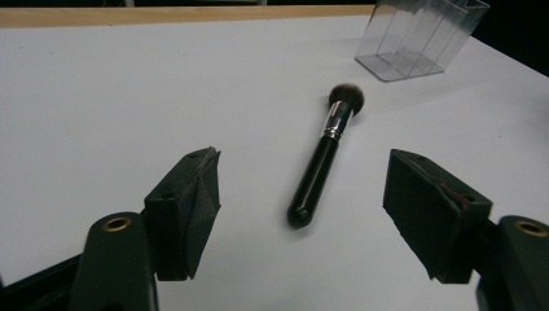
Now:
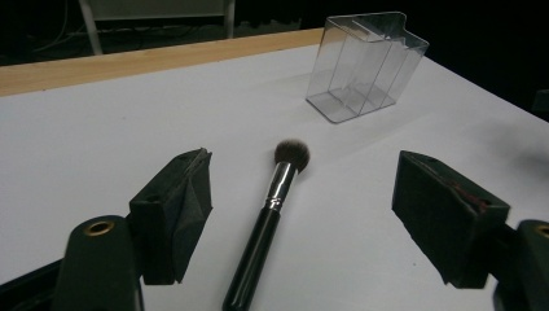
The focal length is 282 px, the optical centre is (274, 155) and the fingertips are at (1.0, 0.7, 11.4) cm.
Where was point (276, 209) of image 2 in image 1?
[335, 138]
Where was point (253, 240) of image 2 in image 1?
[315, 162]
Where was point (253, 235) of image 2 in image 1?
[314, 156]
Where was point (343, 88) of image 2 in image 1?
[392, 54]
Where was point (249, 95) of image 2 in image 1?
[299, 49]
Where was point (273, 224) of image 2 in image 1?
[333, 151]
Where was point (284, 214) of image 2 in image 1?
[341, 146]
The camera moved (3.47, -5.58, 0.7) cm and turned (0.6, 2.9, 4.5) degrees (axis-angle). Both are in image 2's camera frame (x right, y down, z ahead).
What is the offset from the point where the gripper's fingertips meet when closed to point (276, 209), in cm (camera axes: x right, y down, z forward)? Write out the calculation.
Match in image 1: (335, 138)
Lens distortion: small
Without the rotation = (335, 138) rotated by (-0.6, -2.9, -4.5) degrees = (319, 137)
Shift in y = 137 - 209 = -72 px
Pixels from centre = 137 - 155 = -18 px
Depth = (focal length * move down - pixels from centre * move ahead) / shift = (282 * (-5.58) - (-18) * 0.7) / (-72) = (-1573.56 - (-12.6)) / (-72) = -1560.96 / (-72) = 21.7 cm
Right of the camera = (x - centre x) * depth / focal length = (276 - 274) * 21.7 / 282 = 0.2 cm
Down from the camera = (y - centre y) * depth / focal length = (209 - 155) * 21.7 / 282 = 4.2 cm
Offset = (right, down, depth) - fingertips = (0.2, 4.2, 21.7) - (1.0, 0.7, 11.4) = (-0.8, 3.5, 10.3) cm
Between the fingers? no
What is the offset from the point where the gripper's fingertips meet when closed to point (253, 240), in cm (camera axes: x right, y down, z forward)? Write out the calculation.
Match in image 1: (315, 162)
Lens distortion: small
Without the rotation = (315, 162) rotated by (-0.6, -2.9, -4.5) degrees = (301, 162)
Shift in y = 162 - 240 = -78 px
Pixels from centre = 162 - 155 = 7 px
Depth = (focal length * move down - pixels from centre * move ahead) / shift = (282 * (-5.58) - 7 * 0.7) / (-78) = (-1573.56 - 4.9) / (-78) = -1578.46 / (-78) = 20.2 cm
Right of the camera = (x - centre x) * depth / focal length = (253 - 274) * 20.2 / 282 = -1.5 cm
Down from the camera = (y - centre y) * depth / focal length = (240 - 155) * 20.2 / 282 = 6.1 cm
Offset = (right, down, depth) - fingertips = (-1.5, 6.1, 20.2) - (1.0, 0.7, 11.4) = (-2.5, 5.4, 8.8) cm
Between the fingers? no
